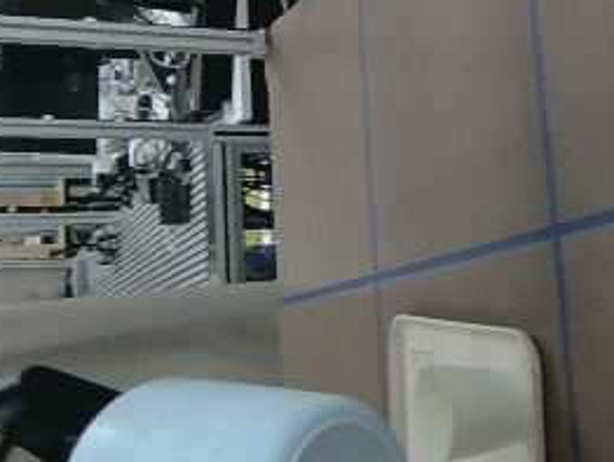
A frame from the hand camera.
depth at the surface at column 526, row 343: 87.1 cm
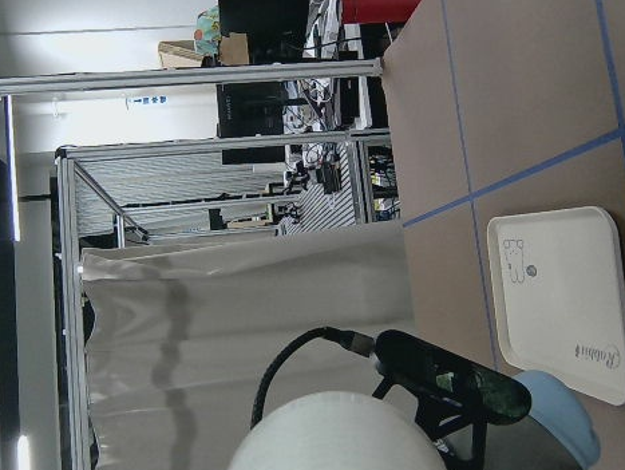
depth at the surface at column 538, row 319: 86.4 cm
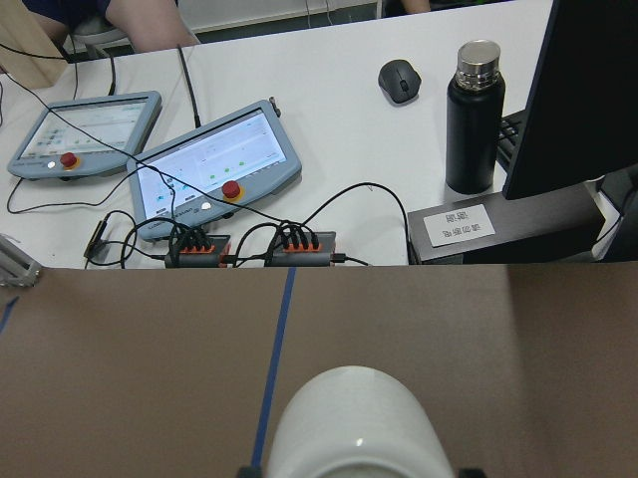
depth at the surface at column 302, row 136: 86.1 cm
